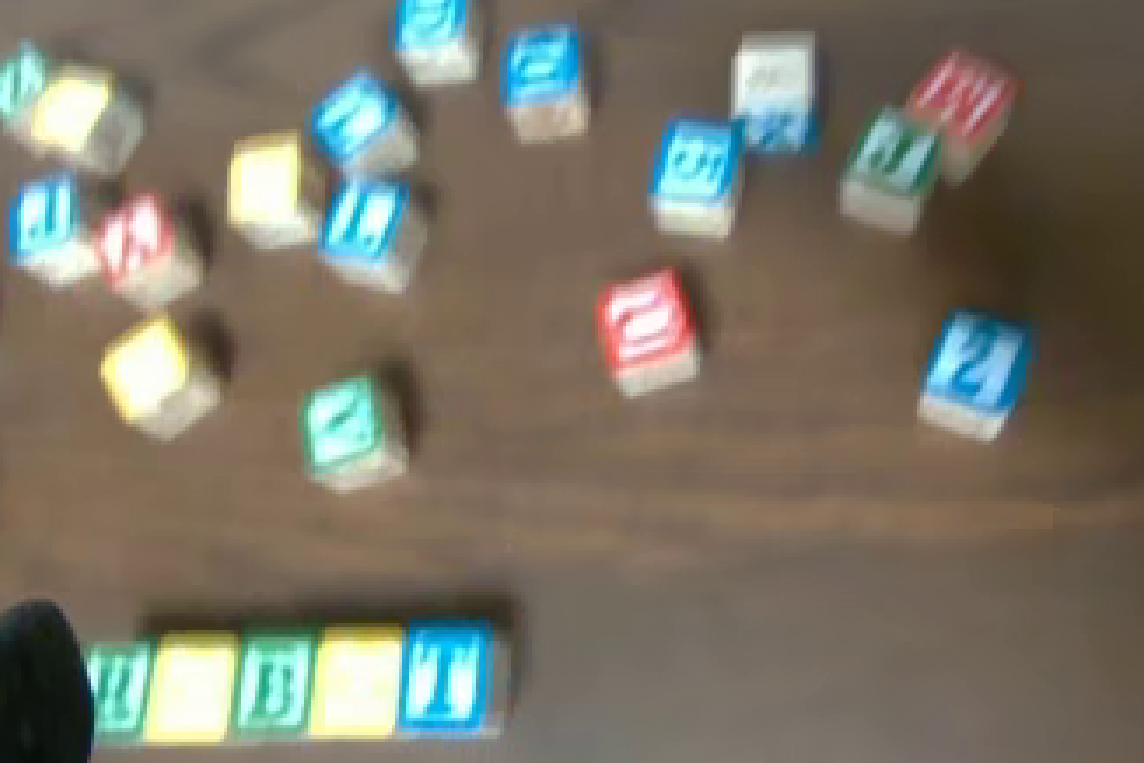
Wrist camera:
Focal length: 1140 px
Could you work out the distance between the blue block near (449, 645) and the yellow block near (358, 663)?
3.2 cm

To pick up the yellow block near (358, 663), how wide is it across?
2.9 cm

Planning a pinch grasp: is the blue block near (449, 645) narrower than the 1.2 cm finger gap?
No

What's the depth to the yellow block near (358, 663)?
38.5 cm

